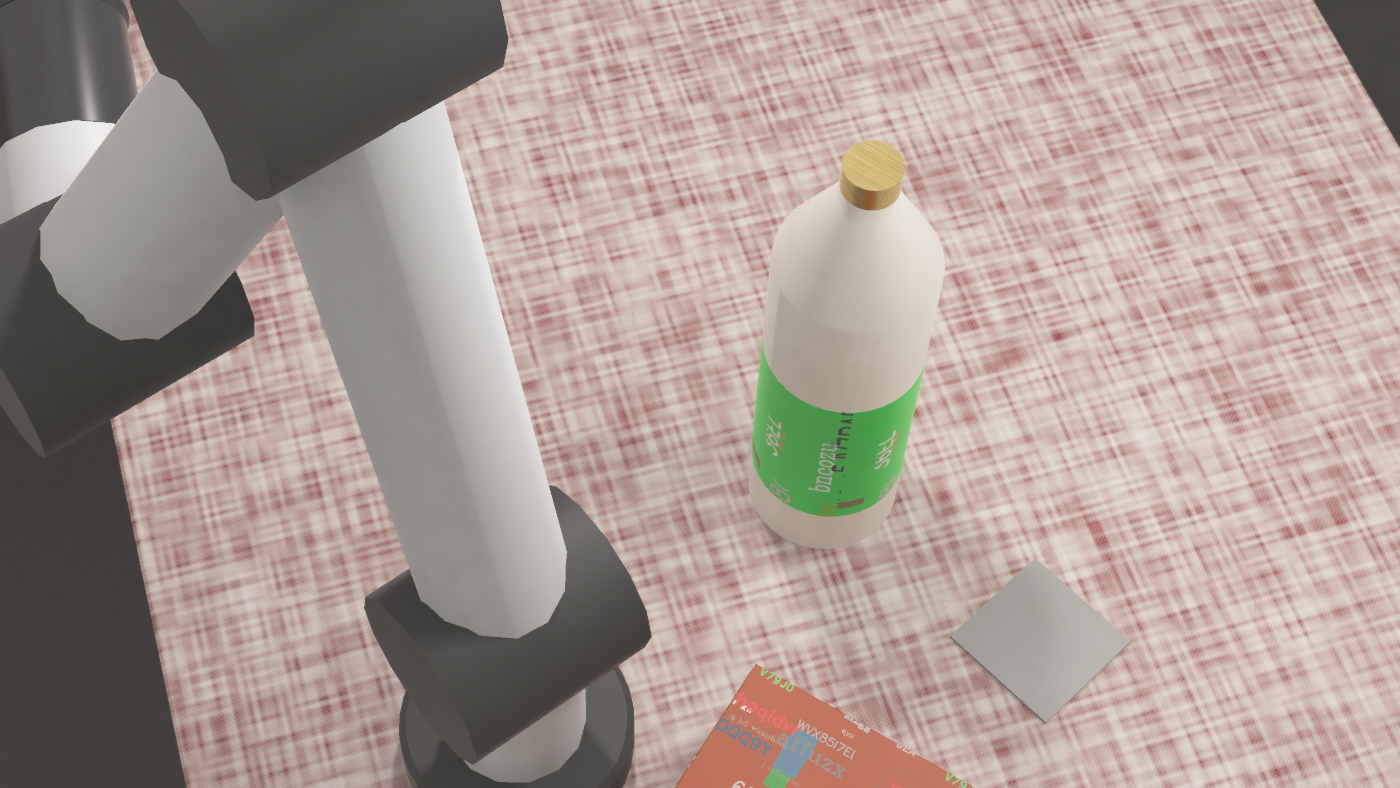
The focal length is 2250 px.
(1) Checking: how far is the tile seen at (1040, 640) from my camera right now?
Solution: 1285 mm.
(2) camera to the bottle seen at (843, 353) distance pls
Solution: 1133 mm.
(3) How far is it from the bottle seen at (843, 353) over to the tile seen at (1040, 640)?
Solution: 253 mm.
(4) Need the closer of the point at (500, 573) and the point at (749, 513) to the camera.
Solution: The point at (500, 573).
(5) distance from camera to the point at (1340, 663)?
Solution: 1286 mm.
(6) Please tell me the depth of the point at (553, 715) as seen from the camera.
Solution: 1137 mm.
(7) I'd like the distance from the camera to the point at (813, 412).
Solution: 1188 mm.
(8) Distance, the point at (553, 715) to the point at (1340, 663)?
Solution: 464 mm.
